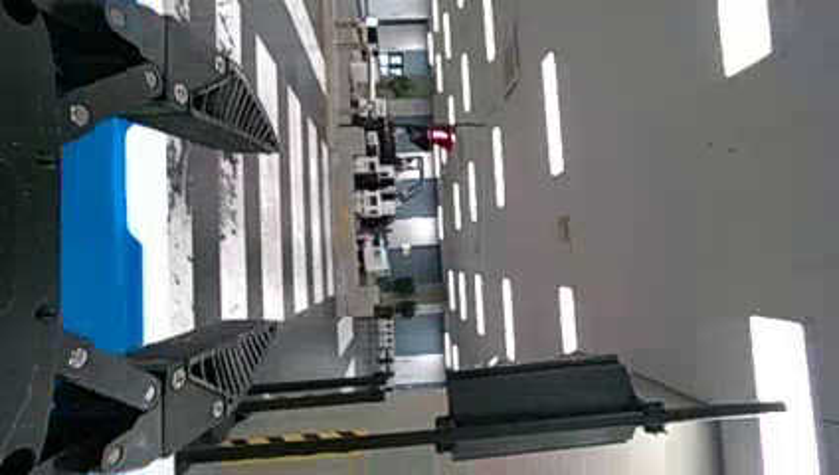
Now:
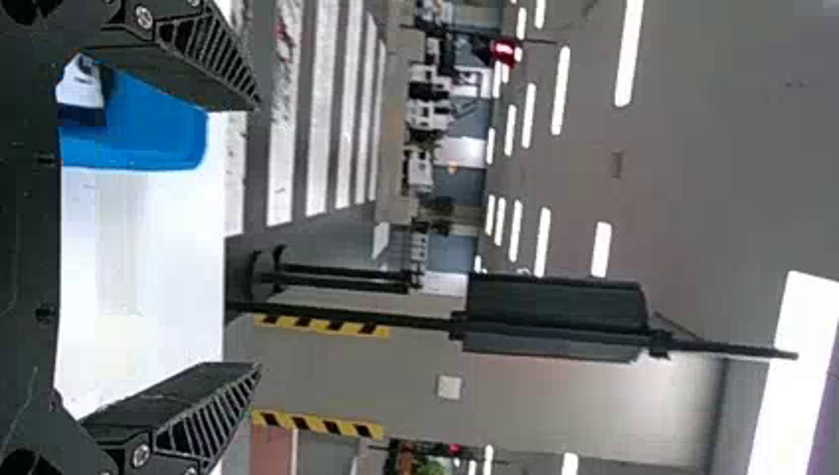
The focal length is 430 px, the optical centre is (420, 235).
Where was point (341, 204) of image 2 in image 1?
[300, 308]
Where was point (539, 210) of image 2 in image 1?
[499, 282]
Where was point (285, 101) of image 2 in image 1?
[233, 216]
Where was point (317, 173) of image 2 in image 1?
[272, 280]
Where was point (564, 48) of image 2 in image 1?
[495, 128]
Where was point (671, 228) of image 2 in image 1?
[629, 285]
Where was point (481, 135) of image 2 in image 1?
[430, 213]
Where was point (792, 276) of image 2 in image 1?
[753, 321]
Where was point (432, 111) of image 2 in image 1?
[379, 199]
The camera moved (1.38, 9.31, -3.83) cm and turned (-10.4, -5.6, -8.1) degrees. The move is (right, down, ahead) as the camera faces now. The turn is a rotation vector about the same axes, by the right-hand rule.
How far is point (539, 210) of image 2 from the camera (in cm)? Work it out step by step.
Same point in image 1: (499, 282)
Lens distortion: small
Without the rotation = (499, 282) rotated by (10.4, 5.6, 8.1) degrees = (541, 218)
Parallax in y = 218 - 210 = 8 px, too small to triangulate
Depth by eye ≈ 633.5 cm
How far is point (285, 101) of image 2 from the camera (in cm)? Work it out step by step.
Same point in image 1: (233, 216)
Lens distortion: small
Without the rotation = (233, 216) rotated by (10.4, 5.6, 8.1) degrees = (286, 115)
Parallax in y = 115 - 101 = 14 px
Pixels from centre = 115 - 235 = -120 px
Depth = (focal length * move down - pixels from centre * move ahead) / parallax = (430 * 9.31 - (-120) * (-3.83)) / 14 = (4003.3 - 459.6) / 14 = 3543.7 / 14 = 253.1 cm
